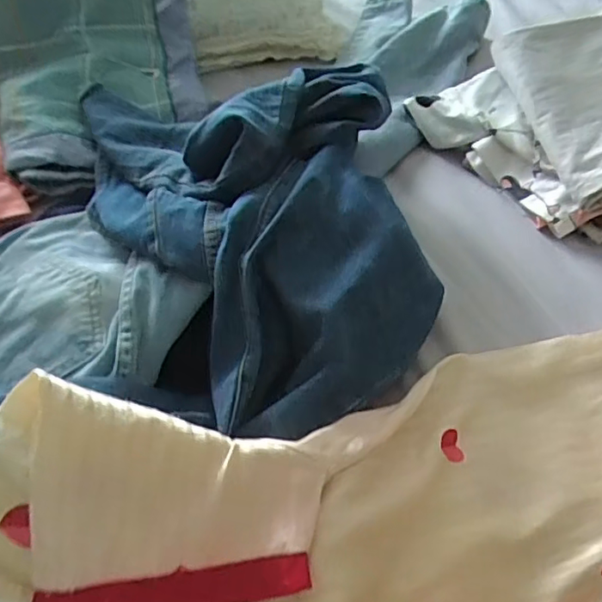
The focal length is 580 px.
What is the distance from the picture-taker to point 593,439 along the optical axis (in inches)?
16.91

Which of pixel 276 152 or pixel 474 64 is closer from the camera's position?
pixel 276 152

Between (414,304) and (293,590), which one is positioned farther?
(414,304)

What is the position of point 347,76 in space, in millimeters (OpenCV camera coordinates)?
(43, -207, 532)

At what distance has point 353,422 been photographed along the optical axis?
1.300 feet

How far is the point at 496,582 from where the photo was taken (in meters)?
0.379

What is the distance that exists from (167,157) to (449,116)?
337mm

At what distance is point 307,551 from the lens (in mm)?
347

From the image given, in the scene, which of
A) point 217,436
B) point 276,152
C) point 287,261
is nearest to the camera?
point 217,436

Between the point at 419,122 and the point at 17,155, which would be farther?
the point at 419,122

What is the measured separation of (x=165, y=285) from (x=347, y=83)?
247 mm

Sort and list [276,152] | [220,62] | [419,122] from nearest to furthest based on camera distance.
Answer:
[276,152] < [419,122] < [220,62]

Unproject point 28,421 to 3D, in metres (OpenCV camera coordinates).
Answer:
(-0.154, 0.068, 0.326)

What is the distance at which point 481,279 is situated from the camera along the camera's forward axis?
0.557 metres

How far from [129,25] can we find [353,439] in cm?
60.8

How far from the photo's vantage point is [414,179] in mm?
634

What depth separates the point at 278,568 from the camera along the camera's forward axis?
13.41 inches

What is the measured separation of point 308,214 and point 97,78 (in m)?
0.401

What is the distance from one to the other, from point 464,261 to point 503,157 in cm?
14.3

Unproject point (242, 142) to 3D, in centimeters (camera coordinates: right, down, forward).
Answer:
(-4.7, -12.7, 46.3)

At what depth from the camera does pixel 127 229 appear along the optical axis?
464 millimetres

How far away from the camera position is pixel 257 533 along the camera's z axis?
0.345 meters

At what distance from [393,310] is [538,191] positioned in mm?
258
